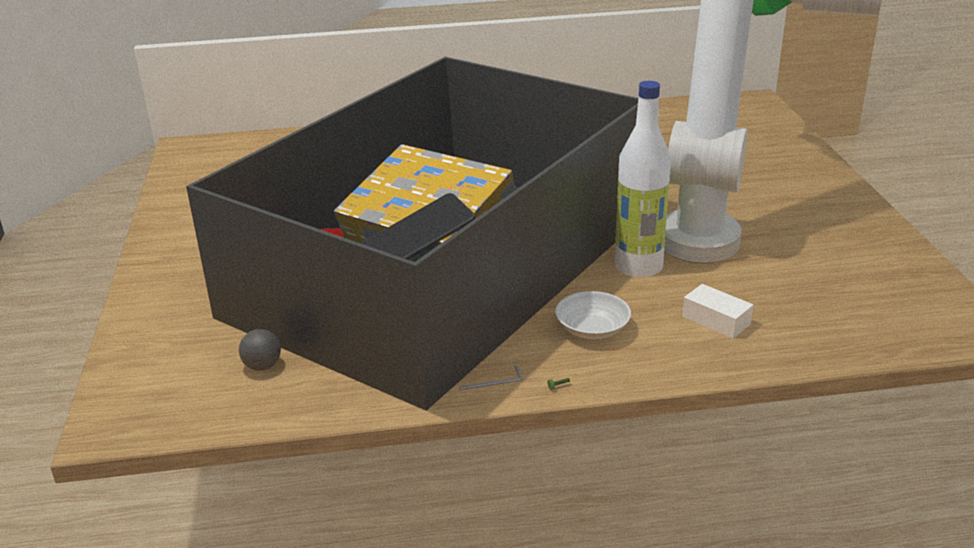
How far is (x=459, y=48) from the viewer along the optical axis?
6.815 feet

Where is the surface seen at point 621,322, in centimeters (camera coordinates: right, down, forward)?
(19.2, 6.9, 145.1)

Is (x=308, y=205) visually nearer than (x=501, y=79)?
Yes

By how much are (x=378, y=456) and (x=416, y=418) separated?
4.226ft

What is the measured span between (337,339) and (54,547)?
1.35 metres

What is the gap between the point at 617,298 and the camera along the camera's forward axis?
1475 mm

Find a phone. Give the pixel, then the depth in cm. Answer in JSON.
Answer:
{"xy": [423, 227], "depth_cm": 136.7}

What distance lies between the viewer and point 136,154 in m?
4.13

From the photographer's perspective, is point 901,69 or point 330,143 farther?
point 901,69

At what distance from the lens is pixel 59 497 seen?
2.45 meters

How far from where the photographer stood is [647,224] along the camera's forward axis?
1531mm

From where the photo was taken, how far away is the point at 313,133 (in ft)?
5.17

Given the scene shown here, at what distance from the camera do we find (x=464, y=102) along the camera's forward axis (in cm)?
182.8

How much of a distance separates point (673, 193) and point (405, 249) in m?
0.65

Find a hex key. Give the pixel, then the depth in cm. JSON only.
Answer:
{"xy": [495, 382], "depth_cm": 135.6}

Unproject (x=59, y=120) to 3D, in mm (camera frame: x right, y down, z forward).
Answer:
(-1567, -562, 3724)

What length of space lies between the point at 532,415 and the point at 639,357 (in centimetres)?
19.0

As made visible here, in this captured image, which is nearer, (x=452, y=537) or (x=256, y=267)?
(x=256, y=267)

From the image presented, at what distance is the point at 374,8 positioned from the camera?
5696 mm
